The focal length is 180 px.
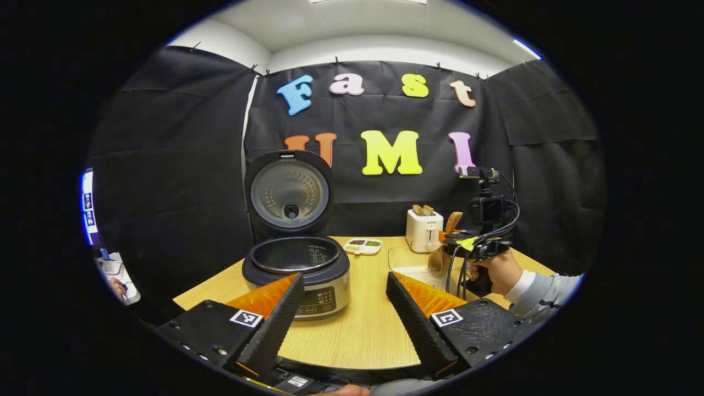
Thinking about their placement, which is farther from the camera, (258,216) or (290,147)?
(290,147)

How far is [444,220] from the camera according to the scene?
91.0cm

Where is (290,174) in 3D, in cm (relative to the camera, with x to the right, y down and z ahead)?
(-14.5, -6.8, 39.4)

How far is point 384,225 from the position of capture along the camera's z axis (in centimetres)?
94.4

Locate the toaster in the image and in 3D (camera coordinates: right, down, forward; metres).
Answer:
(424, 229), at (0.264, 0.121, 0.585)

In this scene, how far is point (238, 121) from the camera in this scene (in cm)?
82.7

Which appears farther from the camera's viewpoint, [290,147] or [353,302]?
[290,147]

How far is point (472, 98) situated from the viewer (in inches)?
30.59

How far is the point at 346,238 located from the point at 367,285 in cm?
41.3

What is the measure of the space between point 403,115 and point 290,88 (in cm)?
77.0

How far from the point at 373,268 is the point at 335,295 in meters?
0.278

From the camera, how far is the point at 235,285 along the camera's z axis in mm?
349

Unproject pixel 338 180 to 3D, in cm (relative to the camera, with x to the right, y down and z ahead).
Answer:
(-7.0, -12.2, 94.2)

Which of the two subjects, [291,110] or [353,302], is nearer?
[353,302]

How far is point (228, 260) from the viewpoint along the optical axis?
794 mm

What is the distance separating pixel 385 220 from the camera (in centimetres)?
94.1

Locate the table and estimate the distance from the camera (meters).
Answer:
(362,325), 0.263 meters

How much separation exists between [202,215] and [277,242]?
654mm

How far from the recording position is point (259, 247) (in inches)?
13.57
